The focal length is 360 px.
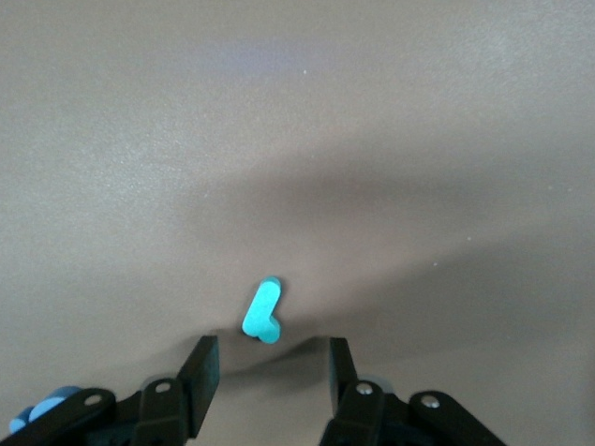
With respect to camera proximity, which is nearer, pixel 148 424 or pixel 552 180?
pixel 148 424

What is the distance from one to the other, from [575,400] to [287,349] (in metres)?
0.139

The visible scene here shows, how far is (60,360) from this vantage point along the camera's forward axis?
162 millimetres

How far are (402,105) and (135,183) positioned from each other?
0.116 meters

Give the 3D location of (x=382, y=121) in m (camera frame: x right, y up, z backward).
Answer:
(0.035, 0.042, -0.150)

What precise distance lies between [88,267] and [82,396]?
6.5 cm

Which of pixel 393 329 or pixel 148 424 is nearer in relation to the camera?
pixel 148 424

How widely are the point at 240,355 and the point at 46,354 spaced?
0.087 m

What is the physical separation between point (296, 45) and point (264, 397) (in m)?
0.154

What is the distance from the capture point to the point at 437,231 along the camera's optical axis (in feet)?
0.514

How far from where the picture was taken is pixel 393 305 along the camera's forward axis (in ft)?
0.528

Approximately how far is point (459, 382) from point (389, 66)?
5.70 inches

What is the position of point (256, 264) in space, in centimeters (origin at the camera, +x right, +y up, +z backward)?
(-1.8, -1.8, -15.8)

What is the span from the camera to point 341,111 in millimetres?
150

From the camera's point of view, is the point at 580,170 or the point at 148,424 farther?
the point at 580,170

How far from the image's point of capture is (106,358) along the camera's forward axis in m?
0.162

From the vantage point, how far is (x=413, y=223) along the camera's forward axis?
0.156 meters

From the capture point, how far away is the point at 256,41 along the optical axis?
0.146m

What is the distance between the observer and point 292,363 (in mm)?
164

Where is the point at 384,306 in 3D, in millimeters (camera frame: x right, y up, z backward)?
(39, -37, -161)

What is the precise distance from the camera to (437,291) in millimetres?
160
